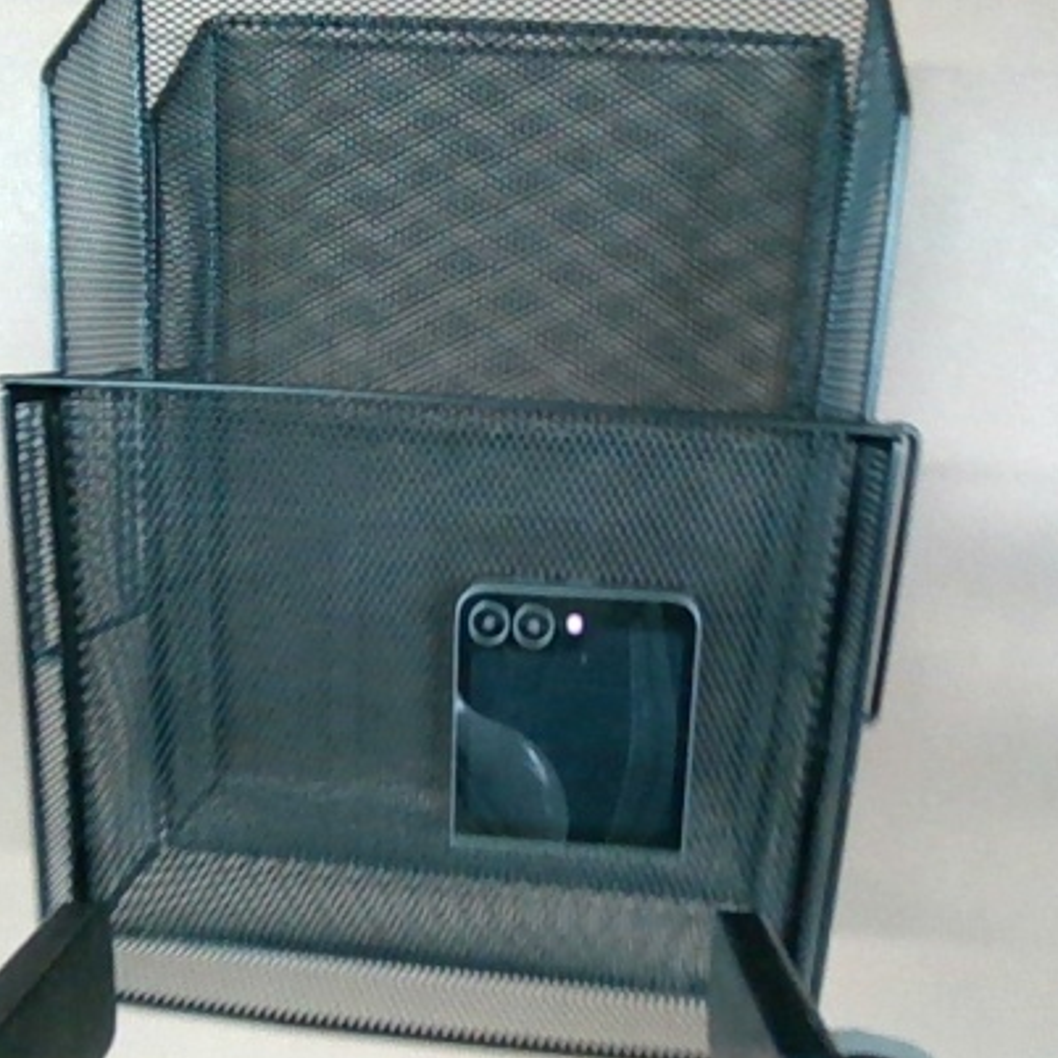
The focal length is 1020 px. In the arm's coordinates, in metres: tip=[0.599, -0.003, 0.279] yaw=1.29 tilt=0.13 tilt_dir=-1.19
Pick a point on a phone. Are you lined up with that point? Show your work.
Phone: pixel (572, 677)
Going straight down, the gripper lands at: (495, 674)
Gap right in the image ~ 0.023 m
Gap up in the image ~ -0.001 m
Image right, in the arm's axes = (cos(yaw), sin(yaw)) = (cos(1.29), sin(1.29)) = (0.277, 0.961)
Image up, in the arm's axes = (-sin(yaw), cos(yaw)) = (-0.961, 0.277)
Move = gap right * image right + gap up * image up = 0.023 * (0.277, 0.961) + (-0.001) * (-0.961, 0.277) = (0.007, 0.022) m
Target = tip + move = (0.599, -0.003) + (0.007, 0.022) = (0.606, 0.019) m
Length of the move = sqrt(0.007**2 + 0.022**2) = 0.023 m
Lined up (within 0.02 m)? 0.023 >= 0.02, so no
